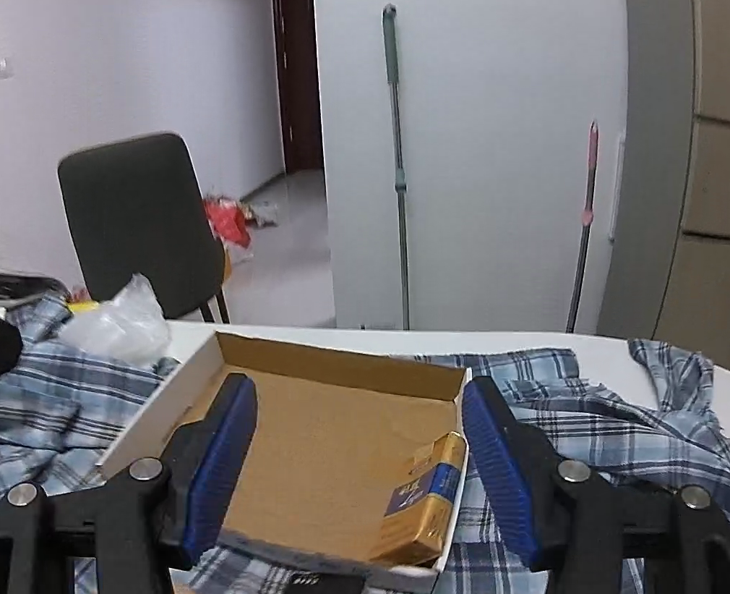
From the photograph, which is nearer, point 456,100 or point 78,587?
point 78,587

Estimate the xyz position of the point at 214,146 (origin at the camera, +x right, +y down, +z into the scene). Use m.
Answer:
(-1.074, -1.062, 2.911)

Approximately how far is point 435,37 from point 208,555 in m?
1.303

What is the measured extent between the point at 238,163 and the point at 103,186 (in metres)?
2.514

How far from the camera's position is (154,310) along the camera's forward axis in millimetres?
485

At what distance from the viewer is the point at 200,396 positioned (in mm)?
383

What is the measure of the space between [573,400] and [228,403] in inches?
12.70

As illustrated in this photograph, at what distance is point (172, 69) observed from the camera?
228.2 cm

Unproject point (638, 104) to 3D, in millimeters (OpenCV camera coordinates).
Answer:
(760, -514, 970)

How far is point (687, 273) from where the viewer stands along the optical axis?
80.7 cm

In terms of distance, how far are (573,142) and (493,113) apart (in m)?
0.261

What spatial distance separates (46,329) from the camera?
42.3 centimetres

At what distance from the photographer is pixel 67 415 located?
12.41 inches

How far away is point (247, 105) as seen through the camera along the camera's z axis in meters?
3.297

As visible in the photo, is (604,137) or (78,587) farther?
(604,137)

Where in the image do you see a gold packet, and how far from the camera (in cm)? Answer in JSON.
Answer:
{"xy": [426, 516], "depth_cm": 22.4}

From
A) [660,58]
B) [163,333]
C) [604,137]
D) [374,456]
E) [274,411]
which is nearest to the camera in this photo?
[374,456]

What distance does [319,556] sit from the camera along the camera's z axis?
0.218 m
